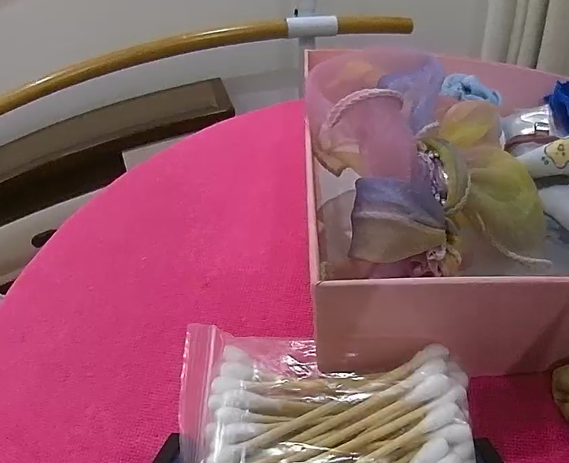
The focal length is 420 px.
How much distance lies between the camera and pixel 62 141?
1.059m

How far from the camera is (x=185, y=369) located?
0.388 feet

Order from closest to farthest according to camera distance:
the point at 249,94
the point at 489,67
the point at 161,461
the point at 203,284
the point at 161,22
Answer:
1. the point at 161,461
2. the point at 203,284
3. the point at 489,67
4. the point at 161,22
5. the point at 249,94

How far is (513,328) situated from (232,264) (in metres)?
0.104

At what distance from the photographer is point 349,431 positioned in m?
0.094

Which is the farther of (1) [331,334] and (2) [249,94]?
(2) [249,94]

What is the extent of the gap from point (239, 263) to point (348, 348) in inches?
2.74

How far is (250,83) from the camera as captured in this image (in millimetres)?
1330

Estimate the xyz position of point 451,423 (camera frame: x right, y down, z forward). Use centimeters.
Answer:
(4.1, 4.6, 9.2)

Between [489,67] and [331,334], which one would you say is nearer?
[331,334]

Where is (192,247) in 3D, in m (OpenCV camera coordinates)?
(-0.038, 0.006, 0.174)

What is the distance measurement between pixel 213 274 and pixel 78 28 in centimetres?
123.0

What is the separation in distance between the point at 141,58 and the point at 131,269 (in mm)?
920

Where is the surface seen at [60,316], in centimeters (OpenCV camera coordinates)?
(-8.8, 2.8, 15.0)

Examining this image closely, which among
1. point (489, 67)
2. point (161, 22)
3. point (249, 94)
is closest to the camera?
point (489, 67)

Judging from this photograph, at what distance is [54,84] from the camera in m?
0.905

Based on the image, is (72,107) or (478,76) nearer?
(478,76)

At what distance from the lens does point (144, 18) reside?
1095mm

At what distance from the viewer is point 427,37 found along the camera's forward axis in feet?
4.411

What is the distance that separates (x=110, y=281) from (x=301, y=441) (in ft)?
0.346

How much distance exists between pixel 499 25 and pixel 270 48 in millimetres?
725

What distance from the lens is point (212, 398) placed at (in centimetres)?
10.6

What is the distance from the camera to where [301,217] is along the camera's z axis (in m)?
0.190
